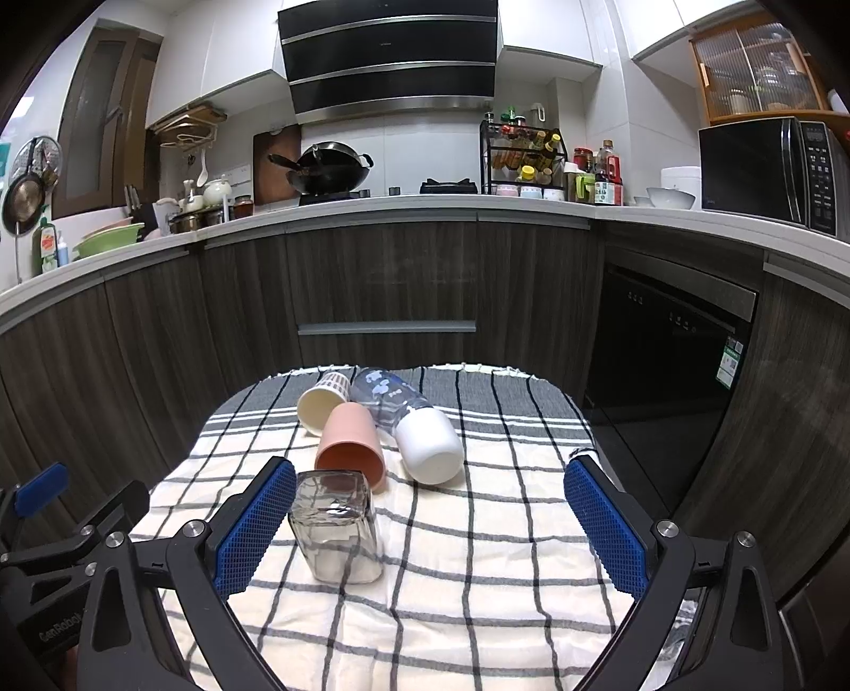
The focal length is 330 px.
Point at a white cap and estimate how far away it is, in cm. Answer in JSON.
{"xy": [426, 437], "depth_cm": 33.7}
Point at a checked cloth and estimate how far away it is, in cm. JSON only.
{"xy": [494, 593], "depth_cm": 22.2}
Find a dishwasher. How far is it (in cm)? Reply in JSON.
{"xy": [671, 342], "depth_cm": 58.4}
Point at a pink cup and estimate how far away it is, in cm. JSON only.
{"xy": [349, 445], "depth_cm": 31.5}
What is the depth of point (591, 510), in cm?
8.4
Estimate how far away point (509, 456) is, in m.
0.39
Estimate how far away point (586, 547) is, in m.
0.25
